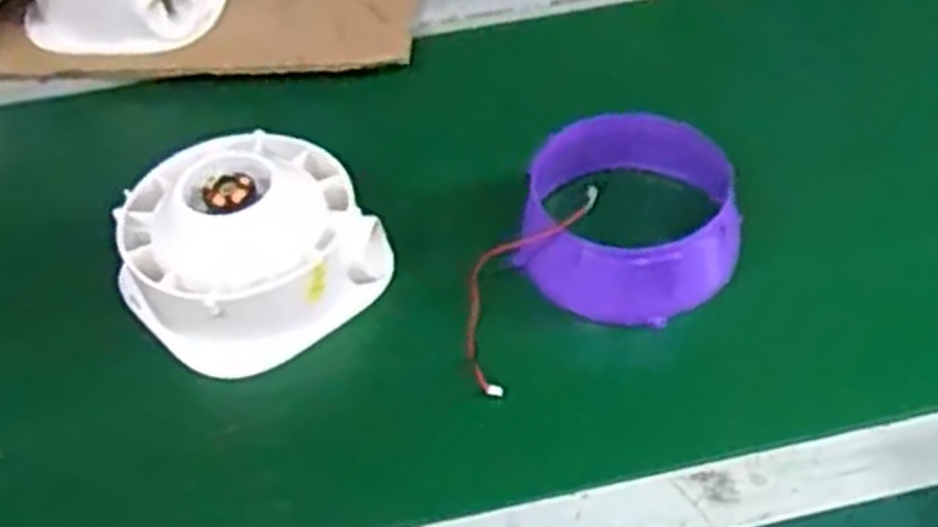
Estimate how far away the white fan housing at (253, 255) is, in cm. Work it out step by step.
Edge pixels: (134, 316), (348, 172)
True size ≈ 14.2 cm
Size in pixels = √((348 − 134)² + (316 − 172)²) = 258 px
Focal length ≈ 1050 px
Distance from the camera = focal length × true size ÷ size in pixels = 1050 × 14.2 ÷ 258 = 57.8 cm
